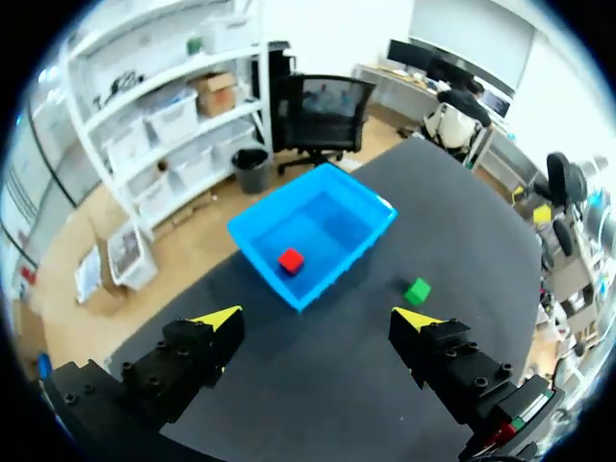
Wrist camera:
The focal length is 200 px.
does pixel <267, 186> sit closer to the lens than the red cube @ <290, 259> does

no

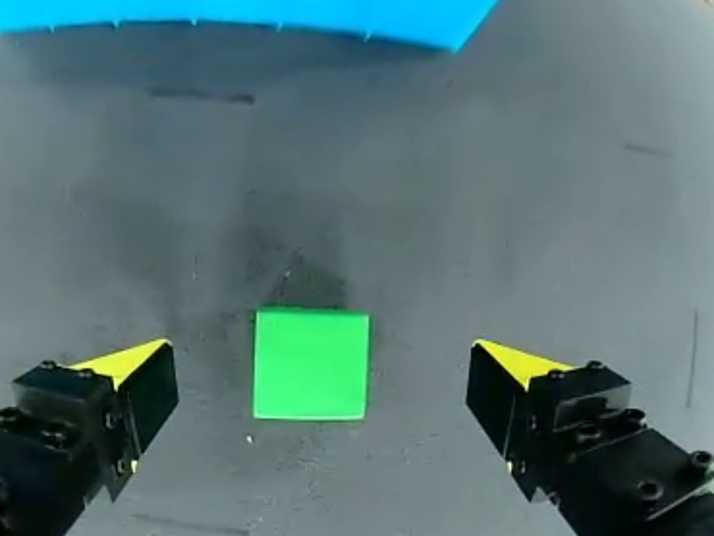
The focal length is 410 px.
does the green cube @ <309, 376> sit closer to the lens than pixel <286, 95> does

yes

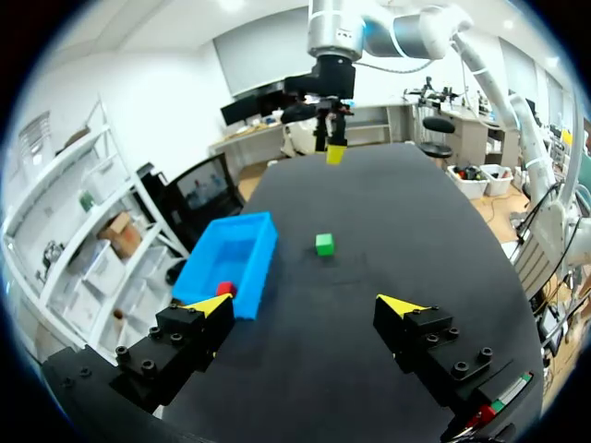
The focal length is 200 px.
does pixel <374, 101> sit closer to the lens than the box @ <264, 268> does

no

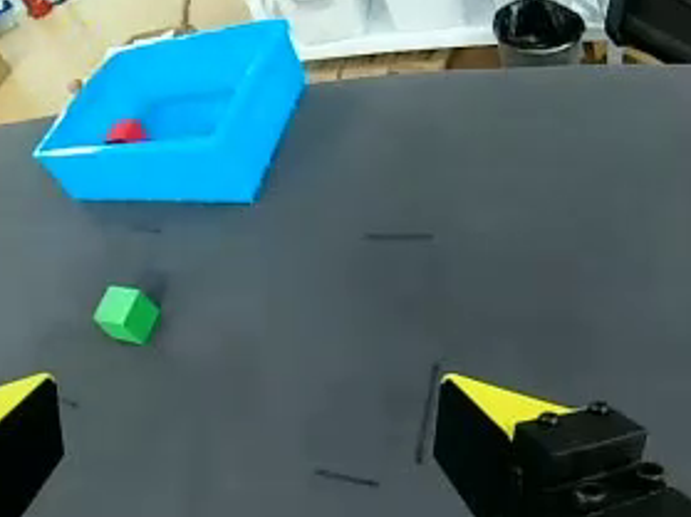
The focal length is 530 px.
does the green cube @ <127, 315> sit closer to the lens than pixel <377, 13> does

yes

